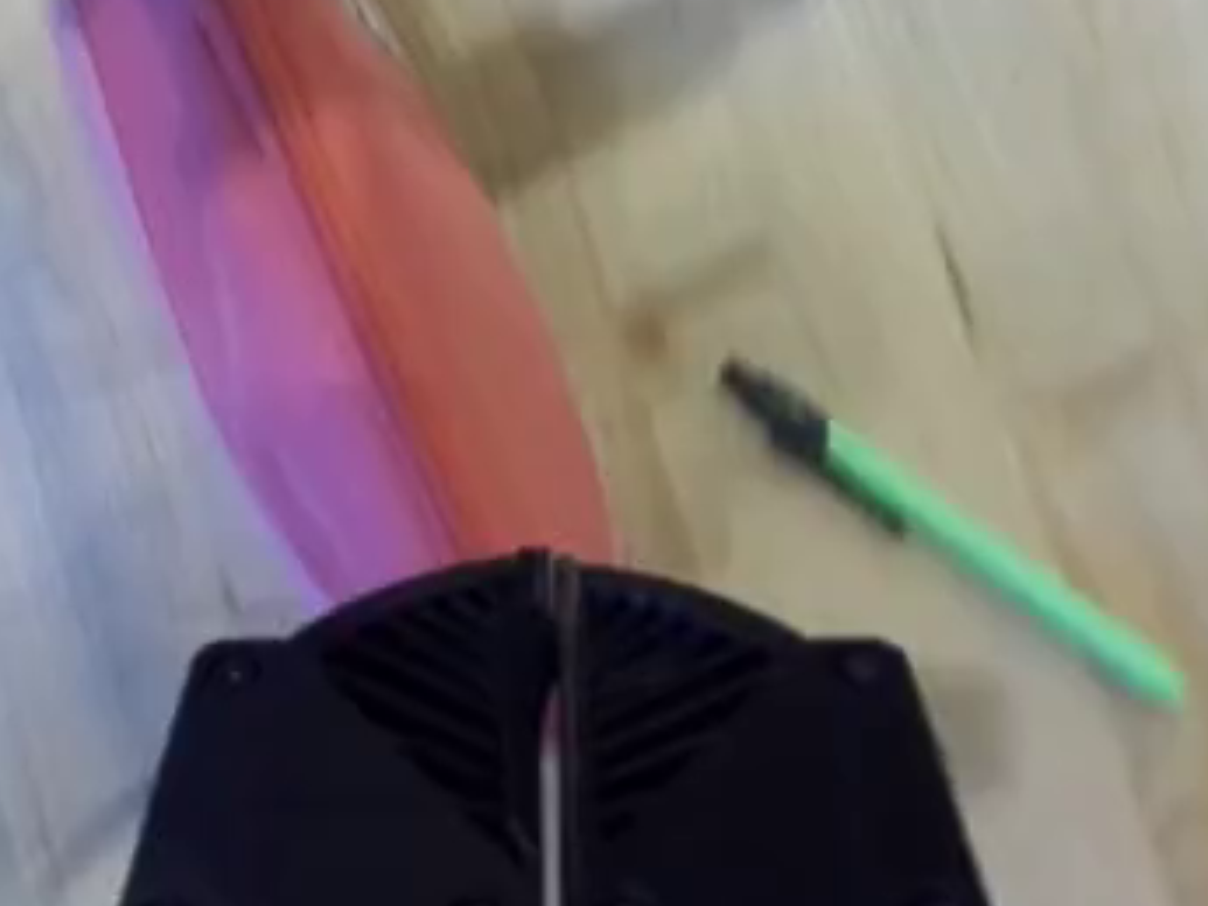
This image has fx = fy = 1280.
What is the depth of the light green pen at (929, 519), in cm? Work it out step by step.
True size ≈ 14.7 cm
Endpoints: (721, 372), (1181, 698)
Size in the image = √((1181 - 721)² + (698 - 372)²) = 564 px
Distance from the camera = focal length × true size / size in the image = 1280 × 14.7 / 564 = 33.4 cm
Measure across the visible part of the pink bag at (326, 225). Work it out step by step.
True size ≈ 7.5 cm
Endpoints: (166, 290), (462, 172)
Size in the image = √((462 - 166)² + (290 - 172)²) = 319 px
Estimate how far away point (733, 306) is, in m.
0.35
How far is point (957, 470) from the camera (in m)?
0.34
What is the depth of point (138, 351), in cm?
34.3
